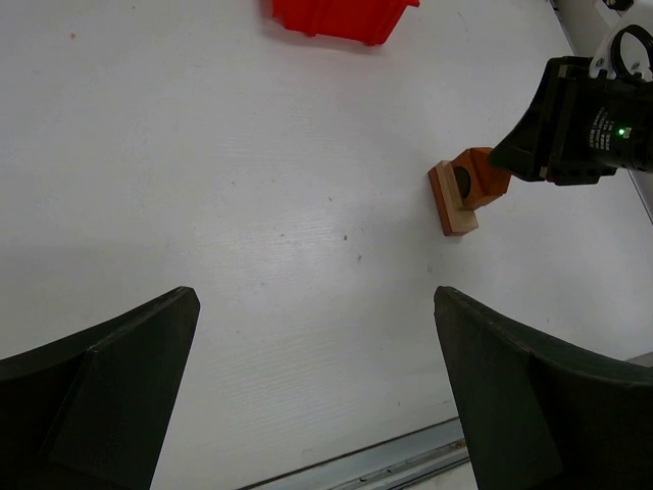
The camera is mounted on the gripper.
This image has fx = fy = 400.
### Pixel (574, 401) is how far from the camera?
About 6.5 cm.

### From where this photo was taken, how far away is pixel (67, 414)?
About 7.8 cm.

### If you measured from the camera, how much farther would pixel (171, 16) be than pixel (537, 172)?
About 10.3 cm.

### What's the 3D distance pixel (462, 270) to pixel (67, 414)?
About 45.1 cm.

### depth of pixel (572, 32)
About 80.3 cm.

